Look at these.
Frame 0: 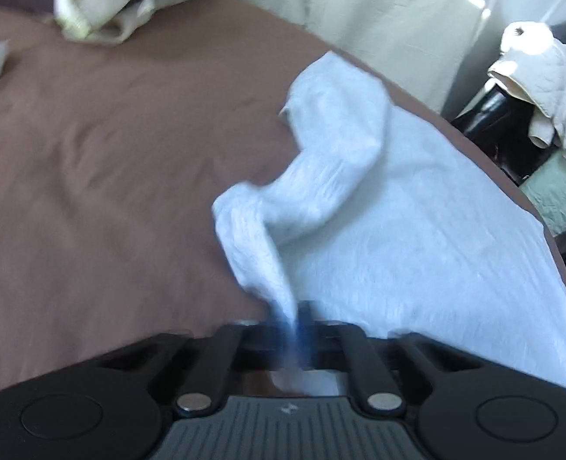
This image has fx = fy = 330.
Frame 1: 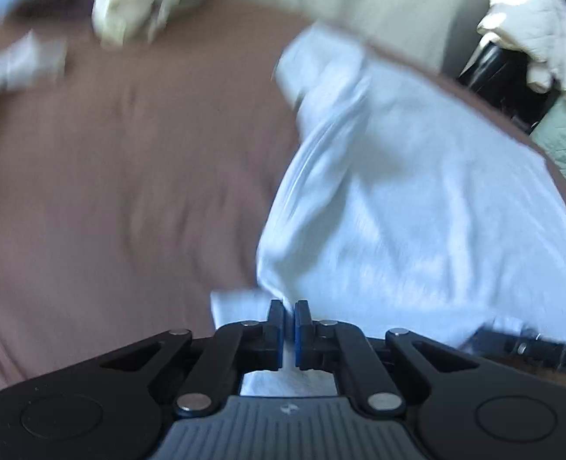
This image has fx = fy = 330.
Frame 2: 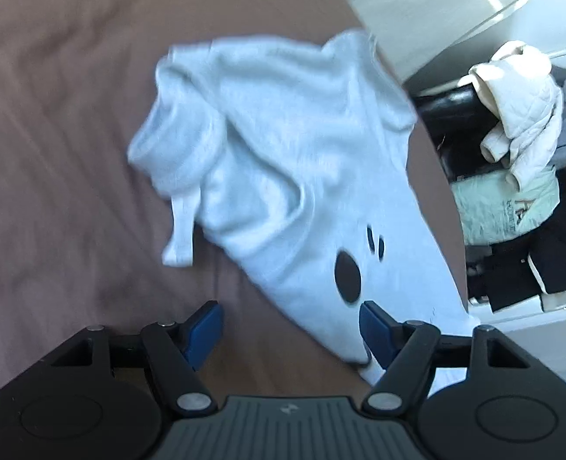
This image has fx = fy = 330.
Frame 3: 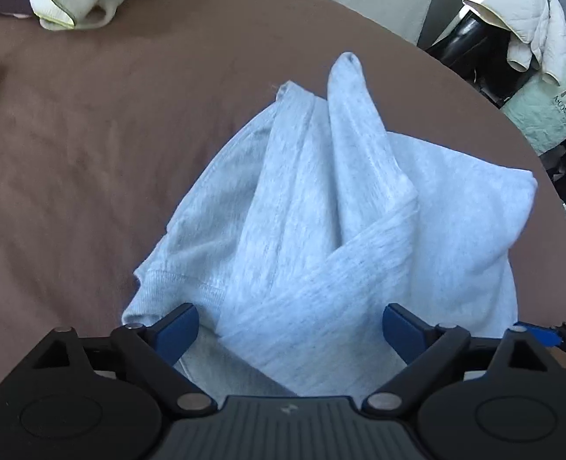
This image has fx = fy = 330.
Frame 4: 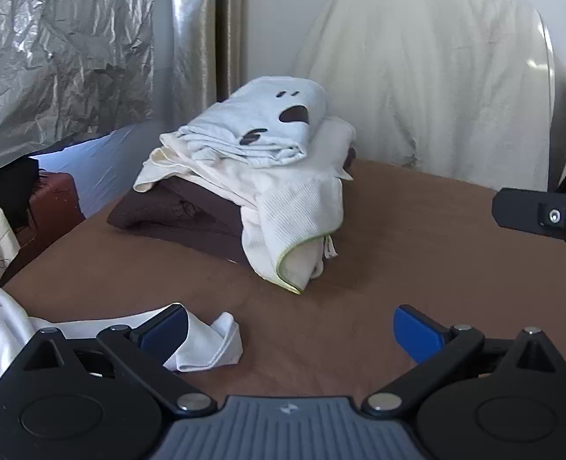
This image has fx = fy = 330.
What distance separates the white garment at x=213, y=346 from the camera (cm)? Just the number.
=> 28.6
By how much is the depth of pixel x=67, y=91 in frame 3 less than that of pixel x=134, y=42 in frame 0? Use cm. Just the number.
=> 9.4
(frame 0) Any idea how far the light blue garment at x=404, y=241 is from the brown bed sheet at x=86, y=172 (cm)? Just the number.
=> 24.9
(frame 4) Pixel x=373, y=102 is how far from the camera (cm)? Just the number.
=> 86.9
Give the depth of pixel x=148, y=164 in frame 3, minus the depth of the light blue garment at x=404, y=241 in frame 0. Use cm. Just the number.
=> -7.2
